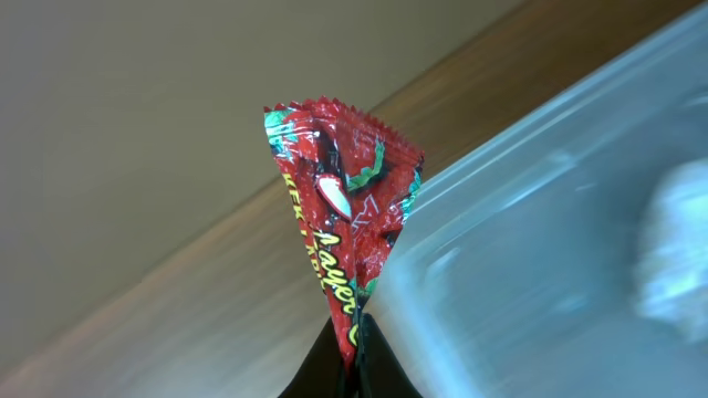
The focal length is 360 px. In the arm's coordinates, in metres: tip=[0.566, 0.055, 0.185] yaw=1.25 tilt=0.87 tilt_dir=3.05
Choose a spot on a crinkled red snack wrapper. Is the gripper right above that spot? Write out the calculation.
Crinkled red snack wrapper: at (344, 199)
Going straight down, the gripper lands at: (417, 344)
Gap right in the picture: about 0.009 m, after correcting for the viewing angle (in raw pixels, the point is left of the landing spot)
Gap up in the picture: about 0.021 m
Picture right, in the arm's axes = (cos(yaw), sin(yaw)) = (cos(1.25), sin(1.25)) = (0.315, 0.949)
Picture up, in the arm's axes = (-sin(yaw), cos(yaw)) = (-0.949, 0.315)
Move = gap right * picture right + gap up * picture up = 0.009 * (0.315, 0.949) + 0.021 * (-0.949, 0.315) = (-0.017, 0.015) m
Goal = tip + move = (0.566, 0.055) + (-0.017, 0.015) = (0.549, 0.070) m
Distance to move = sqrt((-0.017)^2 + 0.015^2) = 0.023 m
Lined up (within 0.02 m)? 0.023 >= 0.02, so no
